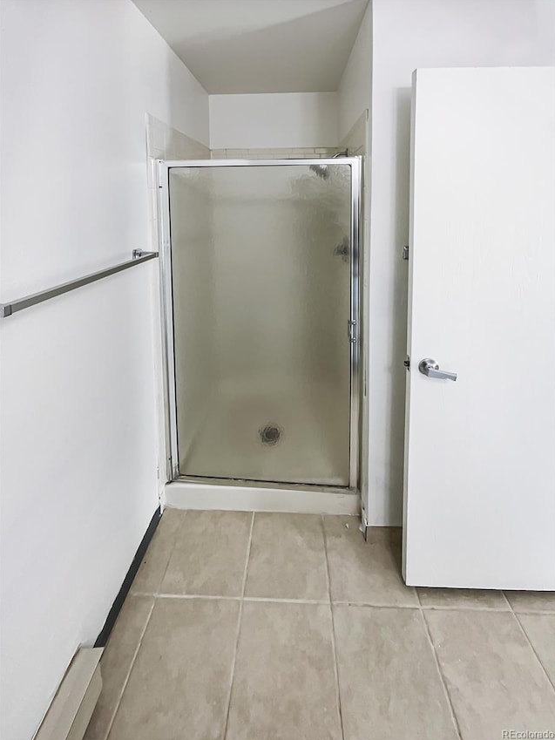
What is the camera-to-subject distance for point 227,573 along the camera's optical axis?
83.9 inches

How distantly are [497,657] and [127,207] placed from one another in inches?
75.3

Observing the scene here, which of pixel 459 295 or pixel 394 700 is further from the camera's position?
pixel 459 295

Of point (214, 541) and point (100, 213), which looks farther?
point (214, 541)

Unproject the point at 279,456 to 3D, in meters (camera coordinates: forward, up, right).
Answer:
(2.61, -0.40, 0.01)

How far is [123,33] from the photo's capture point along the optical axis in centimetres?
193

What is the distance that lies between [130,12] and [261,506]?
80.0 inches

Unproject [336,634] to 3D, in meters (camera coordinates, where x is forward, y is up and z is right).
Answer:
(1.82, -0.85, 0.19)

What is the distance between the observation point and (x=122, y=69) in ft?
6.31

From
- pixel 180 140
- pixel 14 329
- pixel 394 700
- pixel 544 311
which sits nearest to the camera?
pixel 14 329

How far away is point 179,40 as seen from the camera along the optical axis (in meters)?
2.46

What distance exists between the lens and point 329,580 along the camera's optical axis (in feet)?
6.85

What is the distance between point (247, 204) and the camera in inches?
93.5

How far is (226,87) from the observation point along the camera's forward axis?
3.43 meters

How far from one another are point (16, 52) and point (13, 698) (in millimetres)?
1372

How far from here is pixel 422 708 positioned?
1.54 m

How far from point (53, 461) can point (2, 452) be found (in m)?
0.25

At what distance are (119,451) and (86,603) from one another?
513 millimetres

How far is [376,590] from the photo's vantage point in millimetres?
2035

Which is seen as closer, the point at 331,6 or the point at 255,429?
the point at 331,6

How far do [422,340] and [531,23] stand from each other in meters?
1.23

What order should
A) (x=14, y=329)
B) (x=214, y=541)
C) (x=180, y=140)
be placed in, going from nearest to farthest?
(x=14, y=329)
(x=214, y=541)
(x=180, y=140)

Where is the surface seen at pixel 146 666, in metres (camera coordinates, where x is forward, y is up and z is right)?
(1.69, -0.88, -0.39)
